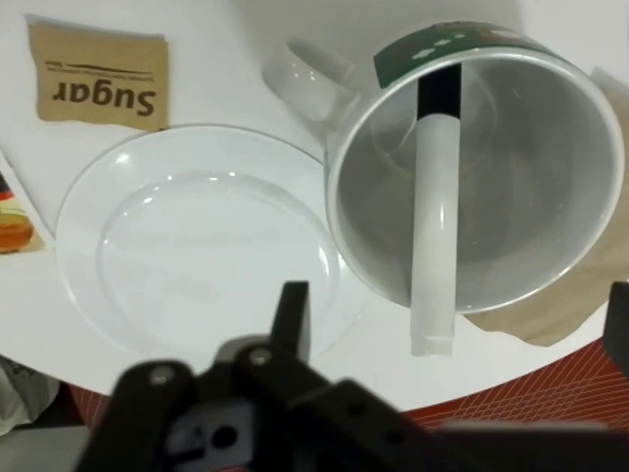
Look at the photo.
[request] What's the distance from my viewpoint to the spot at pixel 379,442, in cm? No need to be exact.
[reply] Approximately 8 centimetres.
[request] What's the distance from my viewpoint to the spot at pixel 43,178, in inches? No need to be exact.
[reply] The camera is 12 inches from the spot at pixel 43,178.
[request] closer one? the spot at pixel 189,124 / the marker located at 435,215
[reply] That would be the marker located at 435,215.
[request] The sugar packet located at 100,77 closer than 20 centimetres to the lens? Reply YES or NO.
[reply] NO
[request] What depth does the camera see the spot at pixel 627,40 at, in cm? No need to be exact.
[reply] I'd say 27 centimetres.
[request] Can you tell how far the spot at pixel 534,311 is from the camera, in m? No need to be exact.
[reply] 0.36 metres from the camera.
